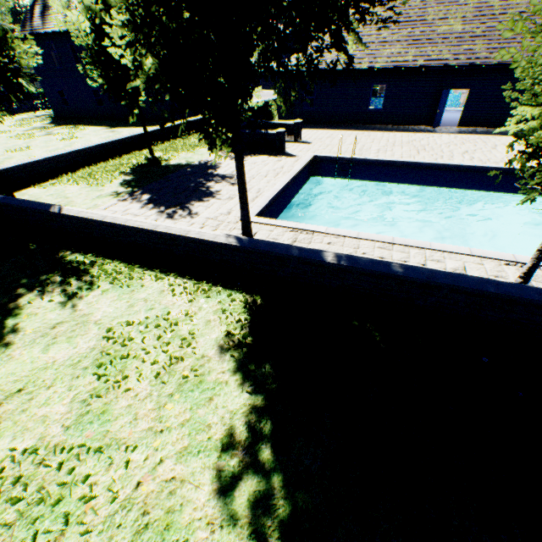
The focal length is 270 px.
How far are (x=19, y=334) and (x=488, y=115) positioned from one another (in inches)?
1001

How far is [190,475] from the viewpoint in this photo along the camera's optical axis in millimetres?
2955

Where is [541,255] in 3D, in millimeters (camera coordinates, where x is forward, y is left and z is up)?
(4539, -4532, 262)

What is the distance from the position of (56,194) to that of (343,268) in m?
11.2

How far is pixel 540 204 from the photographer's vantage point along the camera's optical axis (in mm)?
11461

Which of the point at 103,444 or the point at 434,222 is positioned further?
the point at 434,222

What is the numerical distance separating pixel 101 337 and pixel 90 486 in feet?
7.41

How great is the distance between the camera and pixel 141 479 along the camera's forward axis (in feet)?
9.62

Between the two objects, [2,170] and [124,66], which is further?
[124,66]

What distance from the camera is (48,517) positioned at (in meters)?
2.70

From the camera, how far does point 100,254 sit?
21.7 feet

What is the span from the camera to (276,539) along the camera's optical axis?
2.53 meters

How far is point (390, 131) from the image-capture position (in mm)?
18188

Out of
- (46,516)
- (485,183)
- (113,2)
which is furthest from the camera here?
(485,183)

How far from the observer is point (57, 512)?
2732mm

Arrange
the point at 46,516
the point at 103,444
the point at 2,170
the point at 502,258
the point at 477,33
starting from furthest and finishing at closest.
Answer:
the point at 477,33 → the point at 2,170 → the point at 502,258 → the point at 103,444 → the point at 46,516

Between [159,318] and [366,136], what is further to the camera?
[366,136]

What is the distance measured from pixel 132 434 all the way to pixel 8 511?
1211 mm

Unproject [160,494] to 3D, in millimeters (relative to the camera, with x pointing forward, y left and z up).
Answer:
(2832, 1155, -2332)

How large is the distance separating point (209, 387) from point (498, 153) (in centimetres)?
1666

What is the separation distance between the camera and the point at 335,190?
1426 cm

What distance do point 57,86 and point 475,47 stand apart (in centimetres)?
3756

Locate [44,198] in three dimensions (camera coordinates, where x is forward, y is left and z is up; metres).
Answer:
(9.88, 8.26, 2.64)
